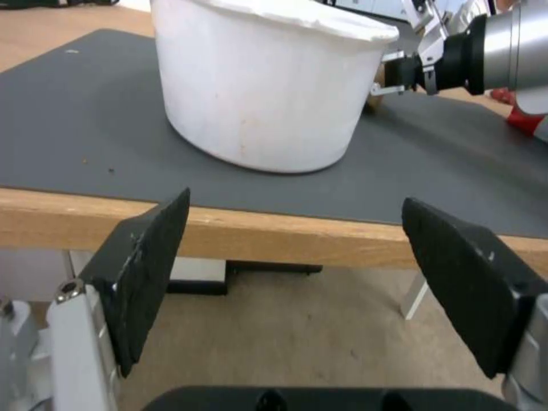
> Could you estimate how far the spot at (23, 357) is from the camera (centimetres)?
Estimated at 7.2 cm.
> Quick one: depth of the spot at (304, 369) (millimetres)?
About 991 mm from the camera.
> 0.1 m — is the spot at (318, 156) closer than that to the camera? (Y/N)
N
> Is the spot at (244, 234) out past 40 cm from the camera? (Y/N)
N
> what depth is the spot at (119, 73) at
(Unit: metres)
It's about 0.340 m away.
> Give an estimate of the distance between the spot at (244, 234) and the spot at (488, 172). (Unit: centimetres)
I get 33.2 cm.
